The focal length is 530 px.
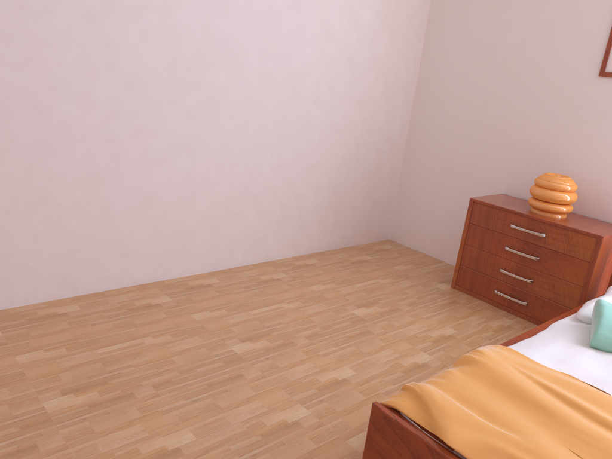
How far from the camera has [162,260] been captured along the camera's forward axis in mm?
3047

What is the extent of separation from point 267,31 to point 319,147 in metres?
0.85

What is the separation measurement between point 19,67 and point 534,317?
9.79 ft

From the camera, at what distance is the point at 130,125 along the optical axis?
2.69m

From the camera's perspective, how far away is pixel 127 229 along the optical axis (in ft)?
9.34

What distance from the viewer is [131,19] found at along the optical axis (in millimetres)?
2537

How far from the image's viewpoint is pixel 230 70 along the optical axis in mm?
2972

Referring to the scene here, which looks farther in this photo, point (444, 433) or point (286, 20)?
point (286, 20)

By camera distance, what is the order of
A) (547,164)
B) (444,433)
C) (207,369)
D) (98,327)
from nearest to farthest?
(444,433) < (207,369) < (98,327) < (547,164)

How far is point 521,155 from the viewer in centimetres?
351

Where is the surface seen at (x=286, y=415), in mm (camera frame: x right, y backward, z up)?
(-75, -2033, -714)

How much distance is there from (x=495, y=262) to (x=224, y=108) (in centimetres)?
189

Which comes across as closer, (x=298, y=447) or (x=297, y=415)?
(x=298, y=447)

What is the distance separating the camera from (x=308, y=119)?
11.3 ft

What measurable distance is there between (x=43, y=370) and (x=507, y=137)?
10.00 ft

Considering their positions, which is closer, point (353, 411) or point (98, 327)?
point (353, 411)

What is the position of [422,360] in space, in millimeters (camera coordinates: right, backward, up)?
(563, -2567, -632)

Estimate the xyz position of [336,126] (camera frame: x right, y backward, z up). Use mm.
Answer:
(212, -3643, 709)

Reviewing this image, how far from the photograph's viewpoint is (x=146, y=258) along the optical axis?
2975 mm

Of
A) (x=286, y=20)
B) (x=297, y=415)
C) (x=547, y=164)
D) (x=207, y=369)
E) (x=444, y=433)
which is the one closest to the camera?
(x=444, y=433)

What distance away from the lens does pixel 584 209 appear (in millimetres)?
3246

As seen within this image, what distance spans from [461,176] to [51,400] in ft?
9.81

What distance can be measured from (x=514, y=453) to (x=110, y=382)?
1487 millimetres
